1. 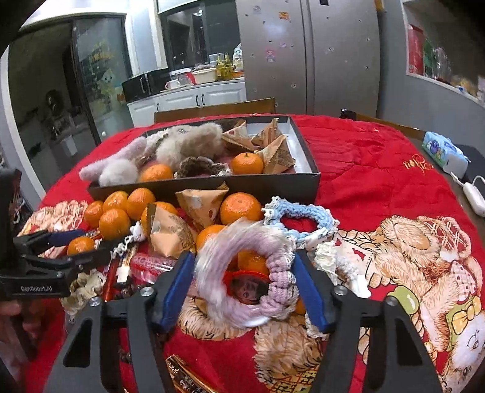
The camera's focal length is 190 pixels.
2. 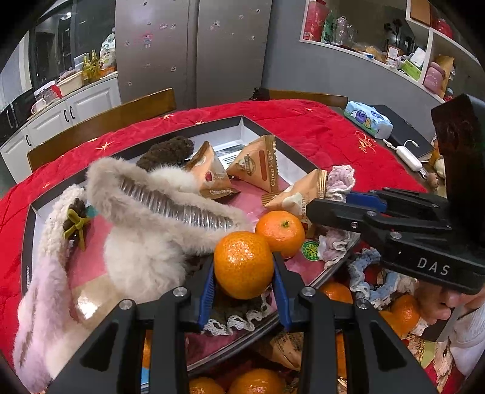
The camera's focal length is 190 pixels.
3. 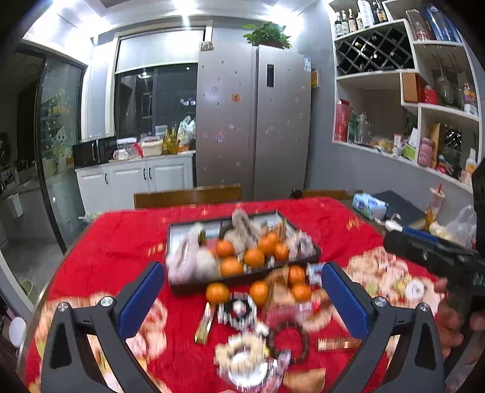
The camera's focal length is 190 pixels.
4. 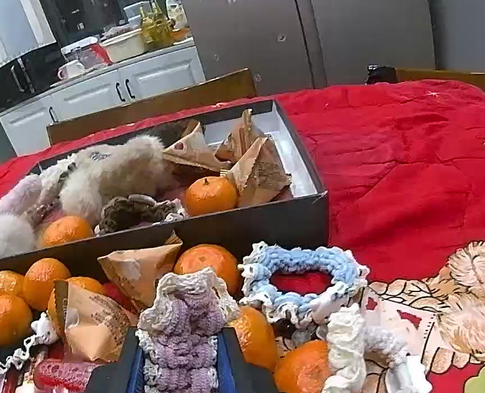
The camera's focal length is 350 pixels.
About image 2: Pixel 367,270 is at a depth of 14.0 centimeters.
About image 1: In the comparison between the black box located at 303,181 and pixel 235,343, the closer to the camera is pixel 235,343.
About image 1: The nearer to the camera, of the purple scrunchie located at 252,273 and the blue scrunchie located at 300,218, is the purple scrunchie.
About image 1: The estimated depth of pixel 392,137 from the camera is 33.6 centimeters.
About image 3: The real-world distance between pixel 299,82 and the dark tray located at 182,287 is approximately 152.8 centimeters.
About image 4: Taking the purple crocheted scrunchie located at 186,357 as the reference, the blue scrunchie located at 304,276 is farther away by 9.7 centimeters.
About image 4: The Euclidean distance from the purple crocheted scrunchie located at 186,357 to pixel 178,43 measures 170.6 centimeters.
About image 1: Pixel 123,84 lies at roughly 146.5 centimeters from the camera.
